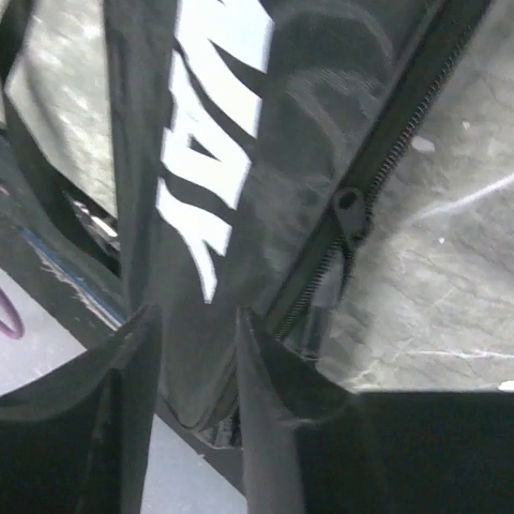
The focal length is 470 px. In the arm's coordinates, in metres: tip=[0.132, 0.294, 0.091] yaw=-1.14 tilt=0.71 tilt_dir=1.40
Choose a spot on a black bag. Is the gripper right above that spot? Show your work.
Black bag: at (274, 91)
Where the gripper would land: (276, 251)
Gap right in the image ~ -0.006 m
Gap up in the image ~ 0.061 m
Image right, in the arm's axes = (cos(yaw), sin(yaw)) = (cos(-1.14), sin(-1.14)) = (0.418, -0.909)
Image up, in the arm's axes = (-sin(yaw), cos(yaw)) = (0.909, 0.418)
Move = gap right * image right + gap up * image up = -0.006 * (0.418, -0.909) + 0.061 * (0.909, 0.418) = (0.053, 0.031) m
Goal = tip + move = (0.132, 0.294) + (0.053, 0.031) = (0.185, 0.325) m
Distance to move = sqrt(0.053**2 + 0.031**2) = 0.061 m
Lined up (within 0.02 m)? 0.061 >= 0.02, so no
